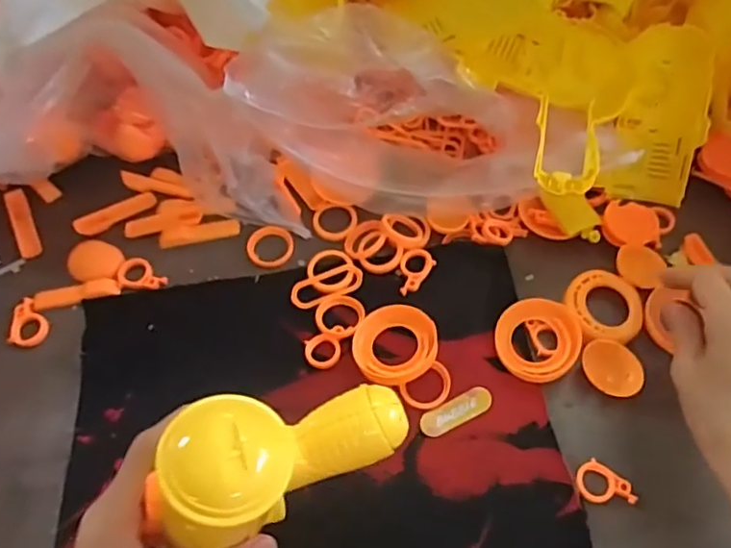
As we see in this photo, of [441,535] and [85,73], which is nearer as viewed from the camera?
[441,535]

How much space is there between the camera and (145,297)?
45.7cm

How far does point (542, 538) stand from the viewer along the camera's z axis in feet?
1.17

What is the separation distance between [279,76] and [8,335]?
26.9cm

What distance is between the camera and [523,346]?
1.376ft

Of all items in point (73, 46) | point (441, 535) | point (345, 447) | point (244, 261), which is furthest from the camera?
point (244, 261)

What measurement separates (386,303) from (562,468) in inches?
6.40

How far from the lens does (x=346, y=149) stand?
465 mm

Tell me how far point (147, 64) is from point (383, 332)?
0.24m

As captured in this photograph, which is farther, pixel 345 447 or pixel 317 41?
pixel 317 41

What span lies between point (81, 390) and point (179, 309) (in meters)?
0.08

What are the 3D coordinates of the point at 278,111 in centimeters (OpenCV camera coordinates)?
(-5.8, -10.9, 40.7)

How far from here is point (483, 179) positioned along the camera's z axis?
45.0 centimetres

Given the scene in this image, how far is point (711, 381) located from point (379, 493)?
206 mm

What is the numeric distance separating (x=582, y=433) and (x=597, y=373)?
41 mm

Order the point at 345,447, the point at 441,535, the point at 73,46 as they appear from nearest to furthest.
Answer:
the point at 345,447, the point at 441,535, the point at 73,46

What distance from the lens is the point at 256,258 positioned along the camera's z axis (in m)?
0.47

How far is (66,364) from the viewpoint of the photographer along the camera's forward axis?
43.6 centimetres

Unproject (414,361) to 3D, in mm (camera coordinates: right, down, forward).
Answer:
(34, 60, 409)

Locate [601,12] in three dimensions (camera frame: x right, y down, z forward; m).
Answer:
(0.188, -0.208, 0.464)

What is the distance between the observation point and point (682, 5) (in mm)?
467

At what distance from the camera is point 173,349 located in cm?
43.7

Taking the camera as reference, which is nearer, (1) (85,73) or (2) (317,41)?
(2) (317,41)
